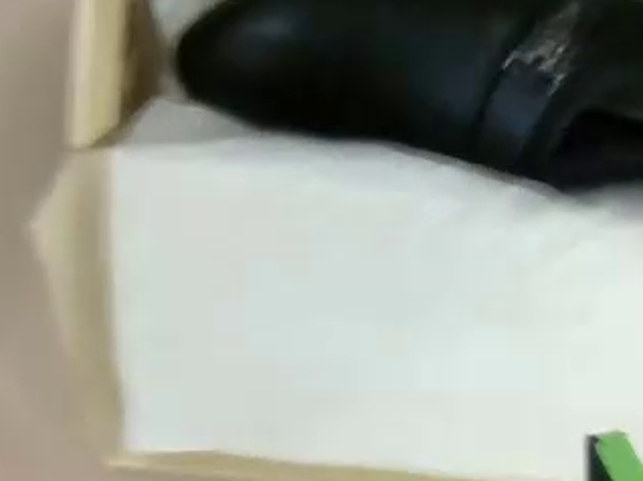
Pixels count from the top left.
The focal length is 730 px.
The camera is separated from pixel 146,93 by 30.6 centimeters.
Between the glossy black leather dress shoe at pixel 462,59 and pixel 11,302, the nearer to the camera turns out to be the glossy black leather dress shoe at pixel 462,59.
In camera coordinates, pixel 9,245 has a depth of 39.3 centimeters.
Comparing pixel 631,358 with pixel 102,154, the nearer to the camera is pixel 102,154.
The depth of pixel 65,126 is 37.3 centimeters.
